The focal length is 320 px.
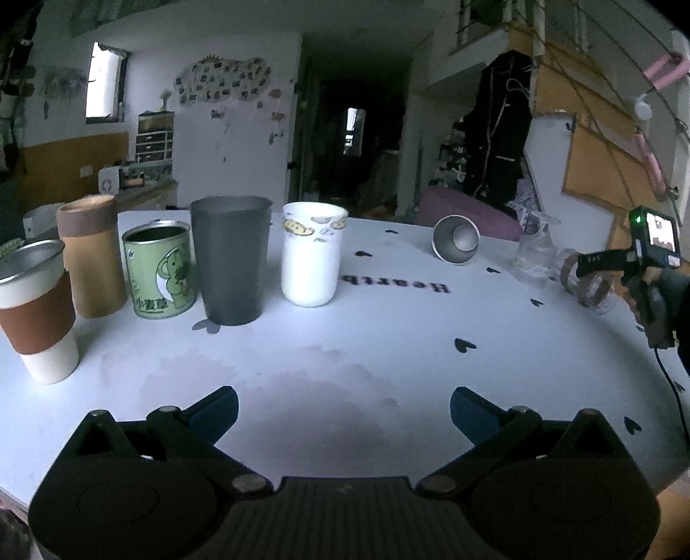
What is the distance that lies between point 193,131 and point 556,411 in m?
3.101

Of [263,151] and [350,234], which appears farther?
[263,151]

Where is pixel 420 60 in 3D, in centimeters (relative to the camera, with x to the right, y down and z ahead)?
(62.3, -209.4, 199.0)

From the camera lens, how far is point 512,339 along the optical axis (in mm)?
317

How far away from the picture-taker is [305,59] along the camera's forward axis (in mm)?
2354

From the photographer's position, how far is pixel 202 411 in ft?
0.346

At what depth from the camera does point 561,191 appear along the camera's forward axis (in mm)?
716

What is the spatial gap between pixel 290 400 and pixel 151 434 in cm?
13.8

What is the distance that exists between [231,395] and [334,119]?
4471mm

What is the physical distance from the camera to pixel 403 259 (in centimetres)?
49.5

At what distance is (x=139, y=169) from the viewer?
2.180 metres

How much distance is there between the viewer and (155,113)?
2066 millimetres

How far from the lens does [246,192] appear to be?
8.695 ft

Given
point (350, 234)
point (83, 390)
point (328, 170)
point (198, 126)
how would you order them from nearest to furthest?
point (83, 390)
point (350, 234)
point (198, 126)
point (328, 170)

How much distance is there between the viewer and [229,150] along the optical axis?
243.8 centimetres

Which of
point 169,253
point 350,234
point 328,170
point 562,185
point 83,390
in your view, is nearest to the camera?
point 83,390

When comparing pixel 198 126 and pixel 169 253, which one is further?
pixel 198 126

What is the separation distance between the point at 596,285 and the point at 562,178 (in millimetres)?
505

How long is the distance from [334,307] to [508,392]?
0.625 feet

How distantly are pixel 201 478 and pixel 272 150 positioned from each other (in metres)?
2.884

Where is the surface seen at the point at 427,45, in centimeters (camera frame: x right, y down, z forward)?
(63.4, -206.4, 175.8)

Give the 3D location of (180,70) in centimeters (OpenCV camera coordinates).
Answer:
(-148.4, -220.2, 197.4)

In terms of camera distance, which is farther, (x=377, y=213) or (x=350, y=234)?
(x=377, y=213)
